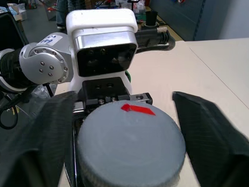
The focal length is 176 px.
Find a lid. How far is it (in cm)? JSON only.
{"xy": [130, 147], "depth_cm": 7.0}
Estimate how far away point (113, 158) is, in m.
0.066
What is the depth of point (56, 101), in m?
0.077
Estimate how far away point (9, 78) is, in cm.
24.2
